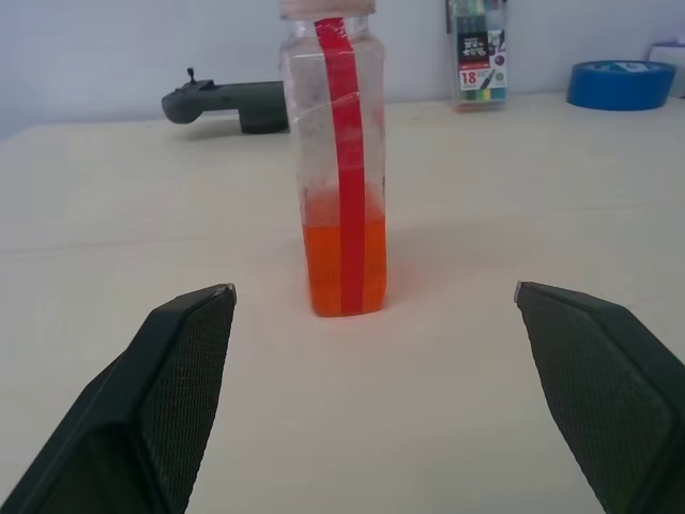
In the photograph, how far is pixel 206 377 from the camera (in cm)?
8.1

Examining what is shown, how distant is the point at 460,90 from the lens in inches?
22.23

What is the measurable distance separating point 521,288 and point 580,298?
0.74 inches

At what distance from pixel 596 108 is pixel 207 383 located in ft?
2.110

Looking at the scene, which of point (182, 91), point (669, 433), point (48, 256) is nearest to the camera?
point (669, 433)

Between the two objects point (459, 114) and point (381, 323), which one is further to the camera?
point (459, 114)

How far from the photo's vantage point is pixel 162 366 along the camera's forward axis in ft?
0.211

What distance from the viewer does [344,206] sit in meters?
0.204

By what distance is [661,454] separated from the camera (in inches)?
2.31

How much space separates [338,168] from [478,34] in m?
0.478

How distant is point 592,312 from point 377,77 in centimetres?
14.1

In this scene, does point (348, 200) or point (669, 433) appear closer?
point (669, 433)

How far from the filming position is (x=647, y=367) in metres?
0.063

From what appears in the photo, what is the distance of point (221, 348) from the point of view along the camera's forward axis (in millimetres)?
91

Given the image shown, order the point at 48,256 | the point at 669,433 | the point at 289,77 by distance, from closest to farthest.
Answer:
1. the point at 669,433
2. the point at 289,77
3. the point at 48,256

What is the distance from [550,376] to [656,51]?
29.28 inches

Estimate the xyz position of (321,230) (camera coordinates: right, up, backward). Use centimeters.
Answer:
(-1.1, 1.3, -21.0)

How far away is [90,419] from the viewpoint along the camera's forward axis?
0.057 meters

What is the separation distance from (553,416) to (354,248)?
13.9 cm

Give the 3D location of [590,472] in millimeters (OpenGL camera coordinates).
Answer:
(43, -38, -74)

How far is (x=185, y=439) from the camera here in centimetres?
7.1

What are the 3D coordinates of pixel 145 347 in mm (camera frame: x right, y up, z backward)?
(-32, -15, -68)

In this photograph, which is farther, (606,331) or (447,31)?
(447,31)
